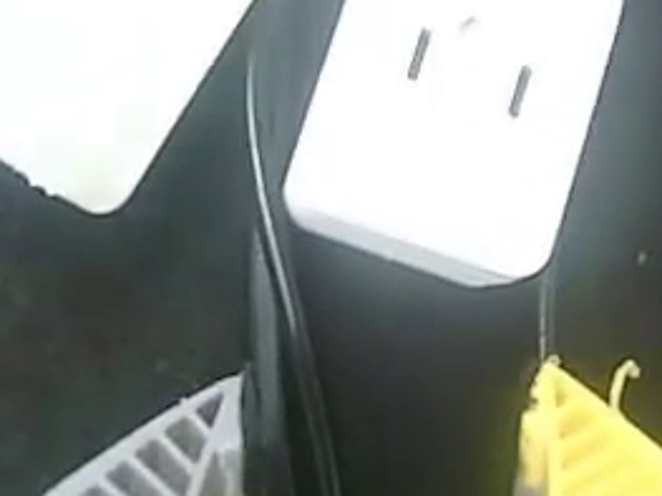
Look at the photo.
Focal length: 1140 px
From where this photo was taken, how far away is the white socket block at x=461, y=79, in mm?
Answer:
Maybe 128mm.
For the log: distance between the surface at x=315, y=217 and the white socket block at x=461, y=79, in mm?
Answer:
Best guess: 23mm.
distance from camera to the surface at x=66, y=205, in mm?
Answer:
About 143mm.
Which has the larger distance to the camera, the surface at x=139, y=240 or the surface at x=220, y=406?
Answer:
The surface at x=139, y=240 is further away.
